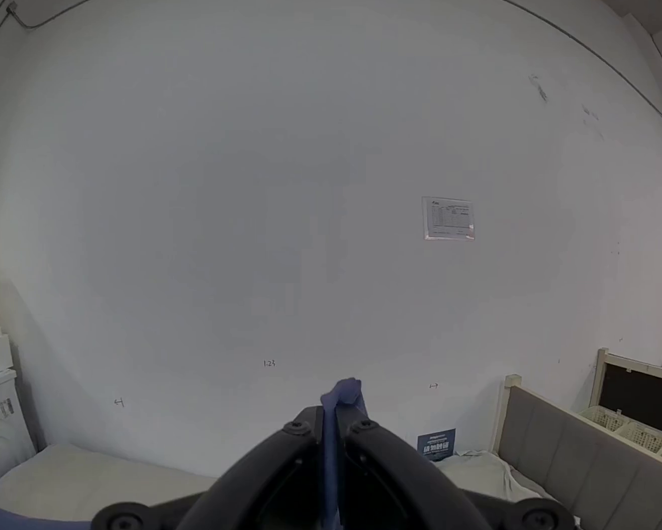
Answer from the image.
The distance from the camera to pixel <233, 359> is 915 mm.
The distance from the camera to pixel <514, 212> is 1073 mm.
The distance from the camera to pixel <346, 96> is 1010 mm.
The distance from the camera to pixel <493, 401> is 1017 mm.
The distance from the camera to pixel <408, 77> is 1047 mm.
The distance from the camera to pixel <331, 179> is 987 mm.
